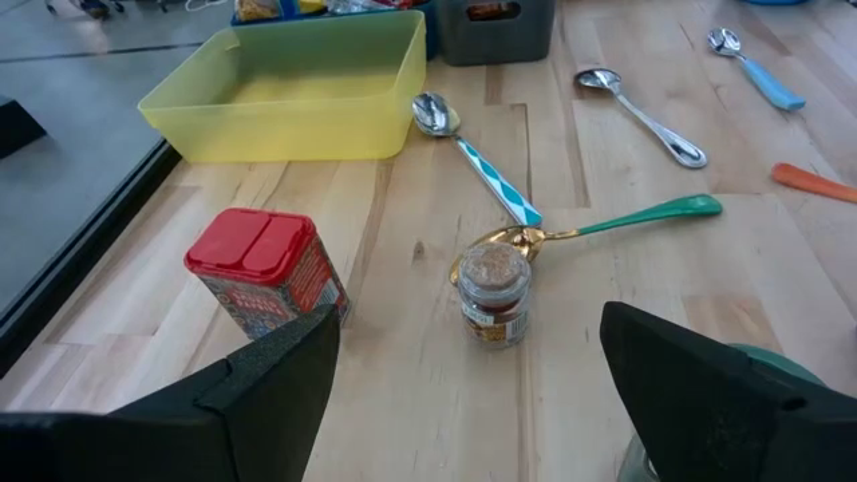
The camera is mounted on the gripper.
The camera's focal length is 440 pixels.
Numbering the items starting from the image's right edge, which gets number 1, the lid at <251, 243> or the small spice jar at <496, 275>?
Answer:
The small spice jar.
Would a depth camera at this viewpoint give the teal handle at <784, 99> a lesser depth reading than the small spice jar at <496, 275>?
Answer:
No.
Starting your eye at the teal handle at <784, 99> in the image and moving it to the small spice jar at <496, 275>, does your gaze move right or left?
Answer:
Left.
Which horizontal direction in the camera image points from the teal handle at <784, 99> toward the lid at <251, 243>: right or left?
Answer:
Left.
